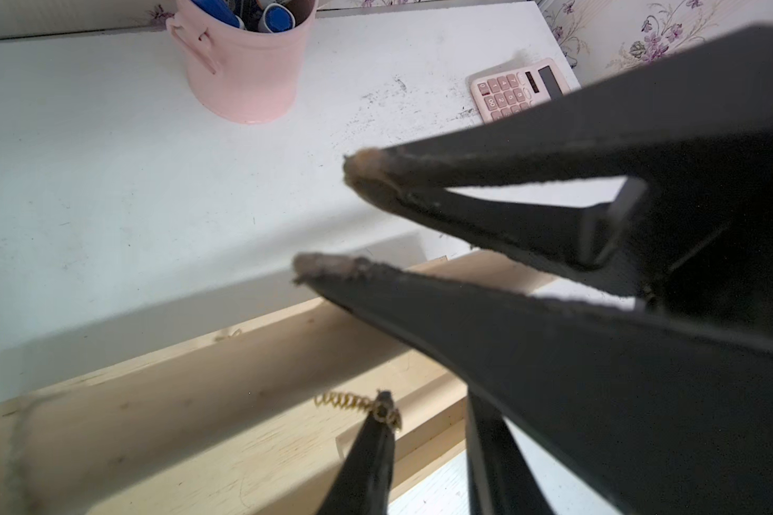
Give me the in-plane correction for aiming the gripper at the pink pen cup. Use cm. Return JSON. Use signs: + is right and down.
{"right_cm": -14.1, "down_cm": -5.5}
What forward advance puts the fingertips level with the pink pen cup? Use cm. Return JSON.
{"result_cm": 21.4}
